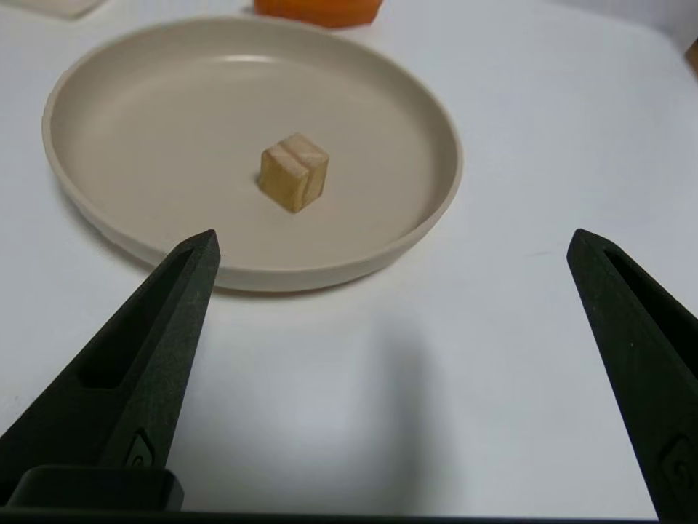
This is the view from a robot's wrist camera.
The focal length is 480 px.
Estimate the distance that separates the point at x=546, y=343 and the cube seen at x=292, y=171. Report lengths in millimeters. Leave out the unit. 152
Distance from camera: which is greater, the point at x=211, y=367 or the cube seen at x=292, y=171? cube seen at x=292, y=171
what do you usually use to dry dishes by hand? A dish towel
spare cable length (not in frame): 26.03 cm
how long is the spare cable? 26.03 cm
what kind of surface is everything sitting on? It's a smooth white tabletop.
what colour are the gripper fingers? Black or very dark grey
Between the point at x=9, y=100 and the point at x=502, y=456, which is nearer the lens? point at x=502, y=456
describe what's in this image A small wooden cube sits in a round beige dish, with two dark gripper fingers in the foreground and part of an orange object behind the dish.
